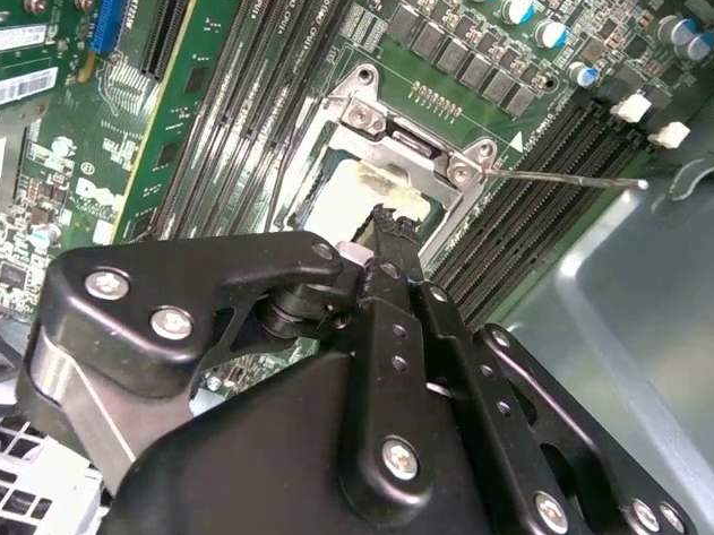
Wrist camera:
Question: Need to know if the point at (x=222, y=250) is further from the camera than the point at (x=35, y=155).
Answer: no

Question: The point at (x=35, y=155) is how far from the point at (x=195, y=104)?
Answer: 76 millimeters

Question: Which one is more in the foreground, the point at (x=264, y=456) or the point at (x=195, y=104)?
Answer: the point at (x=264, y=456)

